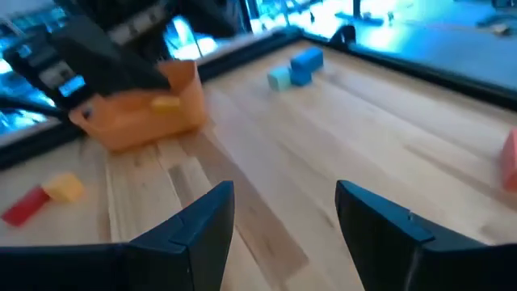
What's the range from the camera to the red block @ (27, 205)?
364 mm

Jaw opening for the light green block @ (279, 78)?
39 mm

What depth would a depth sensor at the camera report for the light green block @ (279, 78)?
474 mm

